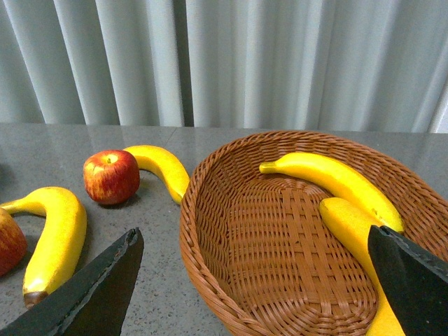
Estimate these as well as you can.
[request] Measure how far the banana at (x=155, y=159) is from the gripper's fingertips. Report lengths in inches.
[reply] approximately 13.5 inches
[request] Report the distance the apple at (x=110, y=171) lies ahead of the fingertips along the gripper's heading. Report lengths in inches.
[reply] approximately 9.0 inches
[request] In its own camera frame, must the tool tip rise or drop to point straight at the basket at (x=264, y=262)?
[reply] down
